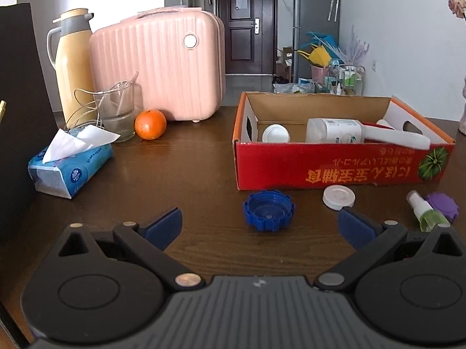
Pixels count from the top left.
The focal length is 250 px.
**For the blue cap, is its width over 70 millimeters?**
no

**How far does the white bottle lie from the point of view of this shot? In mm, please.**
340 millimeters

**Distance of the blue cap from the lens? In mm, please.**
274 millimeters

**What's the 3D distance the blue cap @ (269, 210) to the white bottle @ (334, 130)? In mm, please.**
152 millimeters

